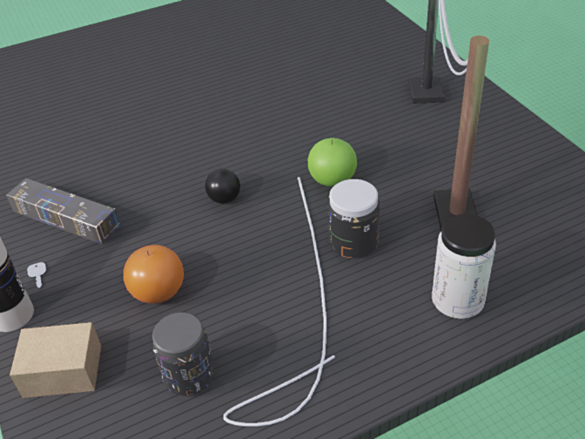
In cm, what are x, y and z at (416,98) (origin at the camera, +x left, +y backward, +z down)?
(-23.3, -135.3, -22.6)

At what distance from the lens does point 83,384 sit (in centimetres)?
93.0

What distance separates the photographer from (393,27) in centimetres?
157.4

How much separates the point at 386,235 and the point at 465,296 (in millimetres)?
199

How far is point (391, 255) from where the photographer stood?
3.552 ft

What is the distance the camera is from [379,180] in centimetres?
120.8

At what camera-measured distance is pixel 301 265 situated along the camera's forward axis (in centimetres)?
108.0

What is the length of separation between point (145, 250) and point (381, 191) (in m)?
0.401

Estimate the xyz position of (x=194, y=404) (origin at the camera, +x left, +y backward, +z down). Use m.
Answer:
(0.123, -0.918, 0.233)

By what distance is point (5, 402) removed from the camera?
36.93 inches

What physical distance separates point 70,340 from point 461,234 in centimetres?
51.8

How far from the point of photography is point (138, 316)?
1.027 metres

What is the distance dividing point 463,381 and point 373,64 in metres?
0.761

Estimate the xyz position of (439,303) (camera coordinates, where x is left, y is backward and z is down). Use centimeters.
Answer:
(-20.1, -98.7, 11.5)

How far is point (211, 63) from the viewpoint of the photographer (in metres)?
1.507

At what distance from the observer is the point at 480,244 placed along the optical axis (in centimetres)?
89.9
